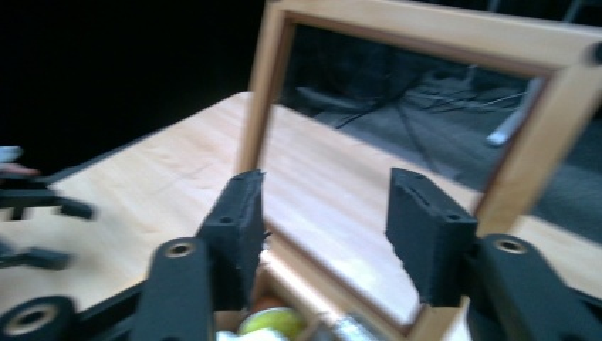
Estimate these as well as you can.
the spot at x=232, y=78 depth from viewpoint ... 148 cm
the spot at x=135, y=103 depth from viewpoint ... 121 cm
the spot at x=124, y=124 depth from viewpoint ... 121 cm
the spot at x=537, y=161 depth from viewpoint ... 16 cm
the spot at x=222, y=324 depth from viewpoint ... 27 cm
